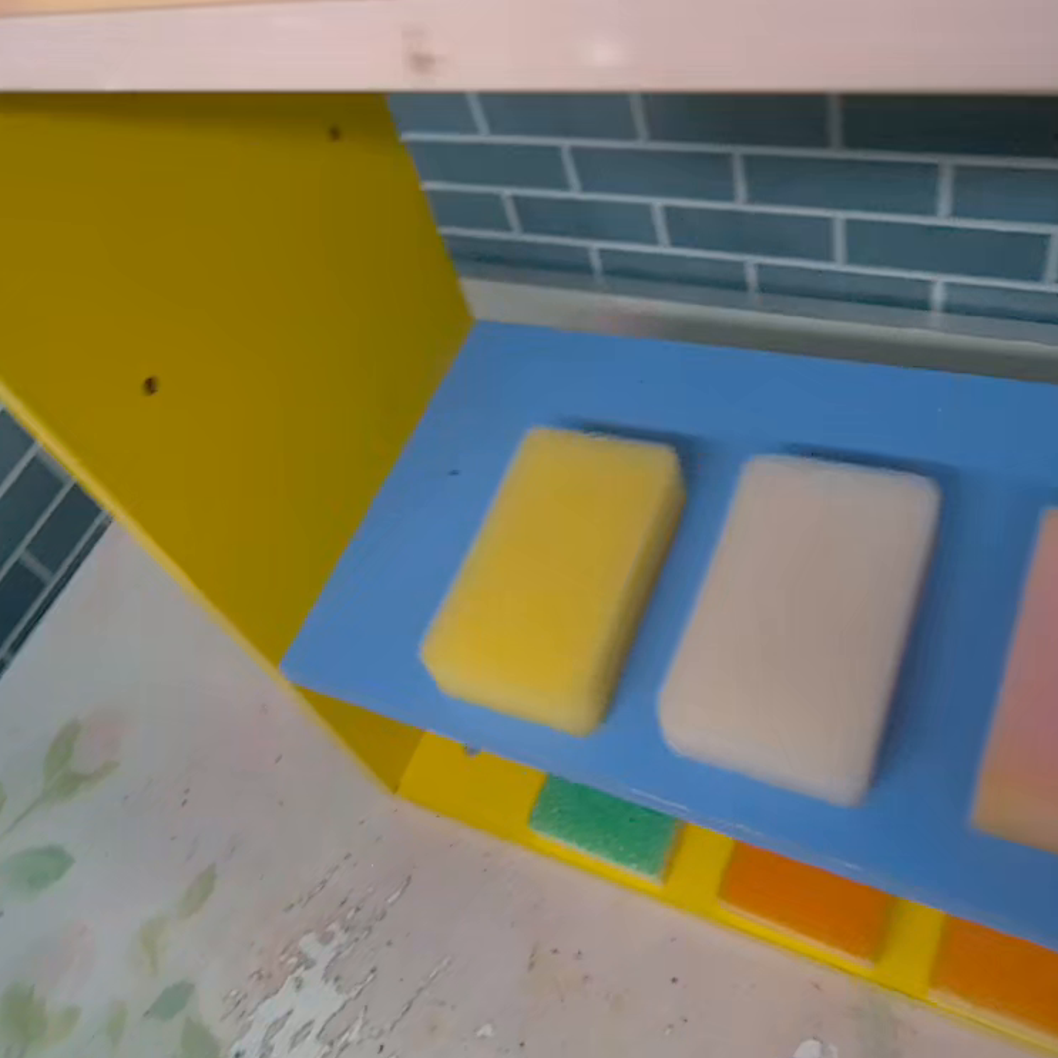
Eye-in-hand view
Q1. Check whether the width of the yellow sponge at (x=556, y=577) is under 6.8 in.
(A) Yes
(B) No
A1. (A) Yes

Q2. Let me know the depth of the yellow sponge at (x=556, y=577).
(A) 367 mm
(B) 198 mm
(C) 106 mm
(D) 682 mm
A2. (A) 367 mm

